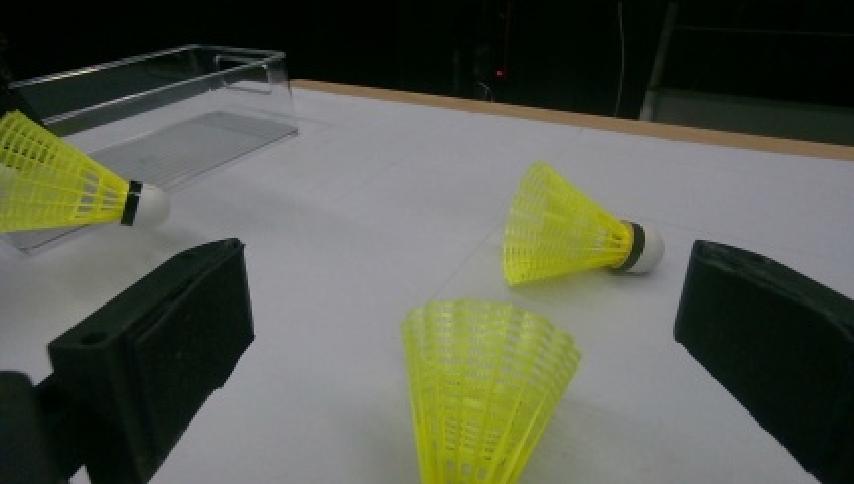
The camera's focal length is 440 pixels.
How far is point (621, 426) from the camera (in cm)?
16.5
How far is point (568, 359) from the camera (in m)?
0.141
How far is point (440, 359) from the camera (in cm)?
13.7
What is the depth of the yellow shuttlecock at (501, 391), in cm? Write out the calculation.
True size ≈ 4.8 cm
Edges: (411, 391), (562, 391)
Apparent size = 562 − 411 = 151 px
Depth = focal length × true size ÷ apparent size = 440 × 4.8 ÷ 151 = 14.0 cm
